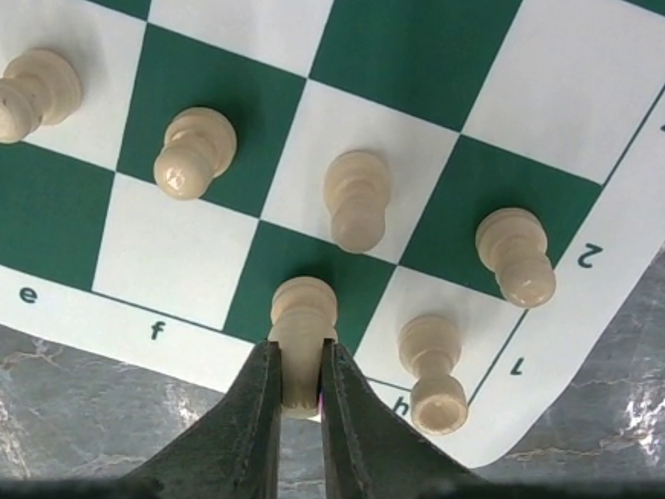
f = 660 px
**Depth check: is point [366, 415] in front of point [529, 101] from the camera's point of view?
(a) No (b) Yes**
b

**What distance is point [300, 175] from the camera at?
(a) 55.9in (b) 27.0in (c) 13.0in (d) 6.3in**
d

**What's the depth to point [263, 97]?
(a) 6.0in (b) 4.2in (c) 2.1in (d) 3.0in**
a

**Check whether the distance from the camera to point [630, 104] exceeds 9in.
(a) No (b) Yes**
a

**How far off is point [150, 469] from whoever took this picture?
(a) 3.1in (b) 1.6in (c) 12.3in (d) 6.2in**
a

